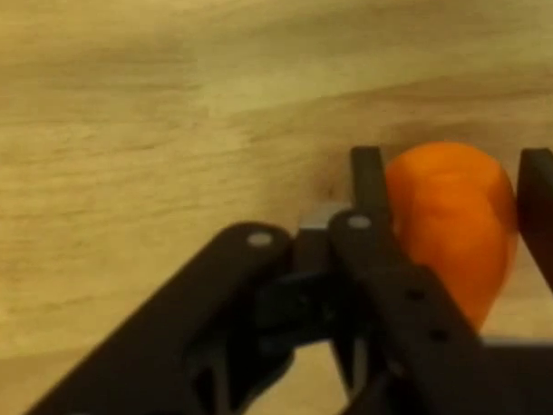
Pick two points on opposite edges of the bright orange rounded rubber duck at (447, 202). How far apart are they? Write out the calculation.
Real size ≈ 4.0 cm
Endpoints: (401, 153), (509, 270)
Size in pixels = √((509 - 401)² + (270 - 153)²) = 159 px
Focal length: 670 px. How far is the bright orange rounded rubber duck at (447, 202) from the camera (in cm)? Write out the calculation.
Distance from the camera = focal length · real size / size in pixels = 670 · 4.0 / 159 = 16.9 cm
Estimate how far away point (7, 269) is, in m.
0.24
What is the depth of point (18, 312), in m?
0.25
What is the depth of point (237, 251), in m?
0.12
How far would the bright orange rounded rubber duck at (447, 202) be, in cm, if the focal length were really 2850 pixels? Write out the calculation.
Distance from the camera = focal length · real size / size in pixels = 2850 · 4.0 / 159 = 71.7 cm
